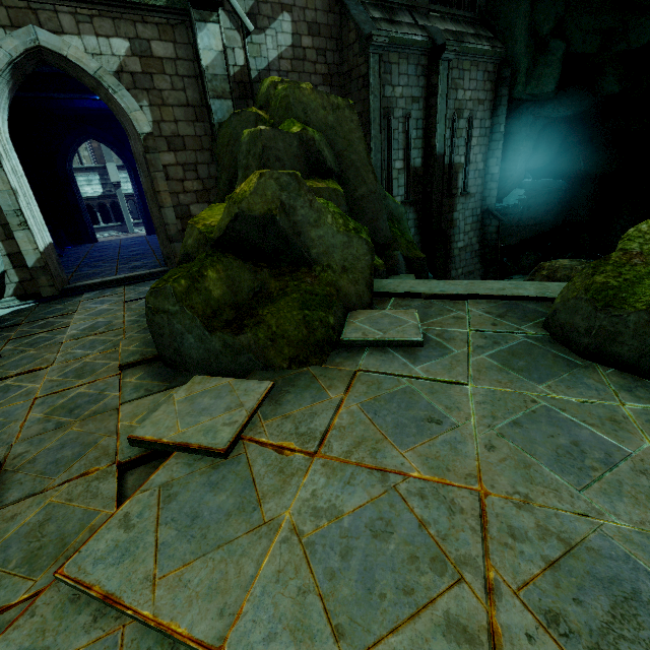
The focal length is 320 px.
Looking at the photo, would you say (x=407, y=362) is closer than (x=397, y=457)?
No

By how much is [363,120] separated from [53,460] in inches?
478

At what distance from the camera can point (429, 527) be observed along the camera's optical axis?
2012mm

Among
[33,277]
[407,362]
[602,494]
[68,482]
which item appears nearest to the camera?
[602,494]

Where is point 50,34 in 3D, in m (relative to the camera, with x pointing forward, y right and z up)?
(6.80, -5.75, 6.09)

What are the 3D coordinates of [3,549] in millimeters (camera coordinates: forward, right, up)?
(2246, -2222, -1555)

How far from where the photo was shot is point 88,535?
90.1 inches

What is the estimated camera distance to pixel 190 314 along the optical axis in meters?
3.99

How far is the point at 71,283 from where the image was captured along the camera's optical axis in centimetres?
862

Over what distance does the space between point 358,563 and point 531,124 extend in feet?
62.4

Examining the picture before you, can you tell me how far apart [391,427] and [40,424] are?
3.76 meters

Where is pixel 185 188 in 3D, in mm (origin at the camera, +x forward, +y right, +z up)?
(8945, -3844, 3760)

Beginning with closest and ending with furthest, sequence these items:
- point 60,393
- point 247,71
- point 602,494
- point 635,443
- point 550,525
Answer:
1. point 550,525
2. point 602,494
3. point 635,443
4. point 60,393
5. point 247,71

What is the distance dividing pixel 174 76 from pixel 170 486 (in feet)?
31.6

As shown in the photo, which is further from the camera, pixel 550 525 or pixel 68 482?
pixel 68 482

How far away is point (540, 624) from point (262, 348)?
3192 millimetres

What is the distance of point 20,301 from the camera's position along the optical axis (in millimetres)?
7906

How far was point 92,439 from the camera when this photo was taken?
3188 millimetres

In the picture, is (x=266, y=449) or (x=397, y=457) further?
(x=266, y=449)

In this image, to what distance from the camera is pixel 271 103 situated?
313 inches

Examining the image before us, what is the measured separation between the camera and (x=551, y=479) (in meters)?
2.28

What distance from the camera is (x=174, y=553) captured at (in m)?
2.03

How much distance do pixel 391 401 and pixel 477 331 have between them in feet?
6.41
